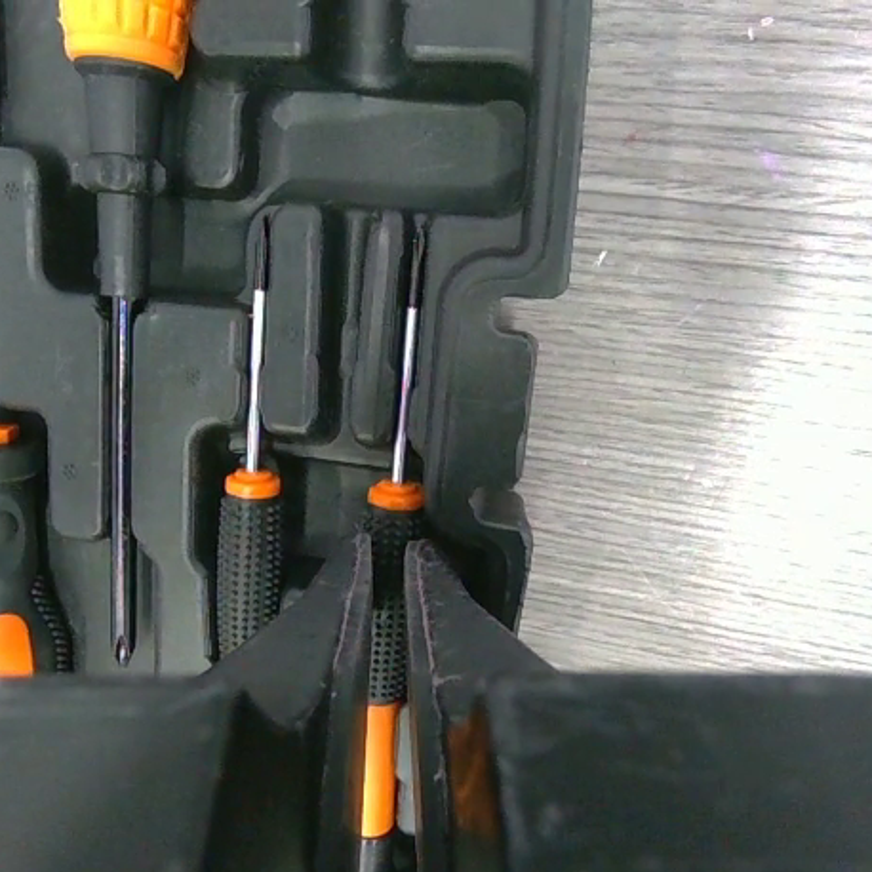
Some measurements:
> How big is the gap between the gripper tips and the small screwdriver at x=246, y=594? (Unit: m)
Estimated at 0.03 m.
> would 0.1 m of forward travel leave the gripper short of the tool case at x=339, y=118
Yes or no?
No.
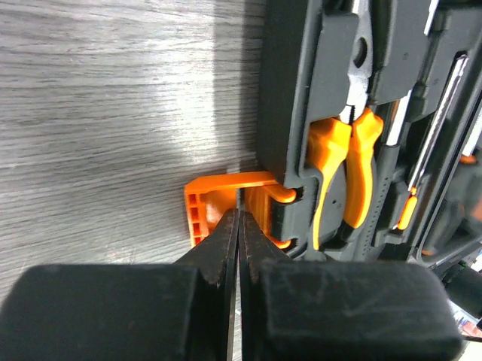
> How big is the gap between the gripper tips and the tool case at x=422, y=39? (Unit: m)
Estimated at 0.12 m.
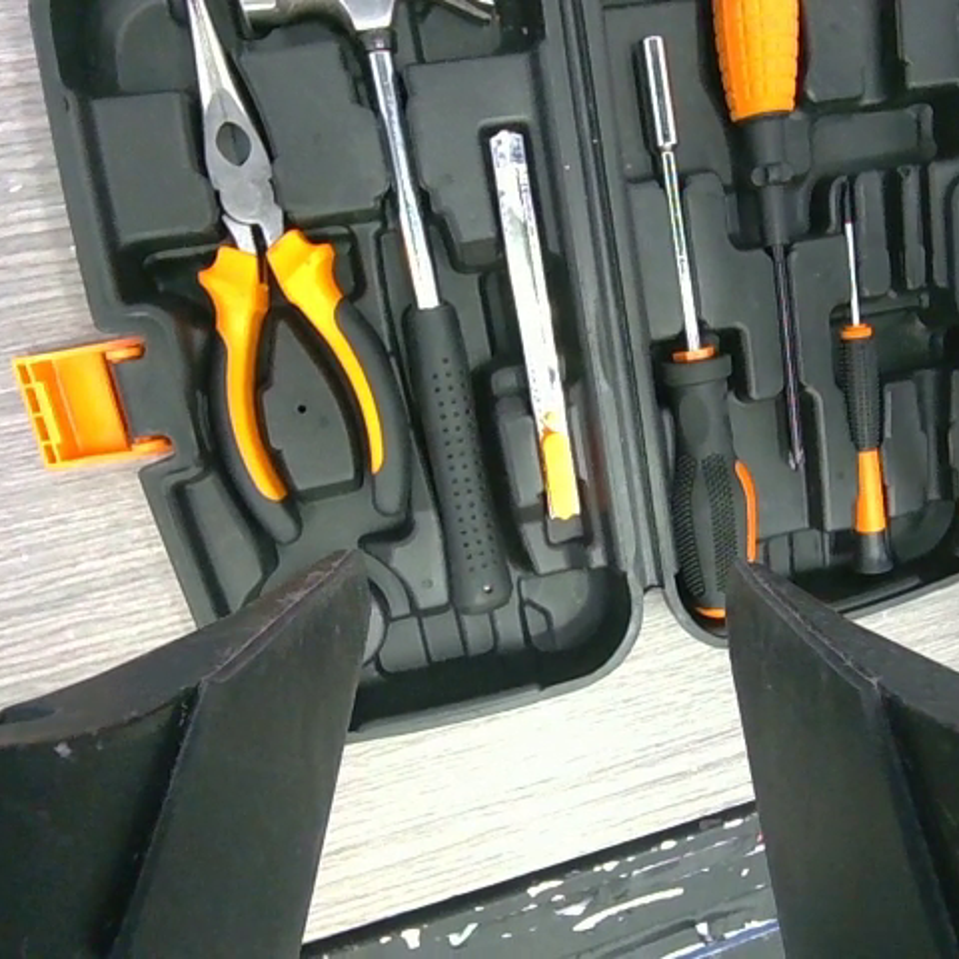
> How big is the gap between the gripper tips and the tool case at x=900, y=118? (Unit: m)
Estimated at 0.24 m.
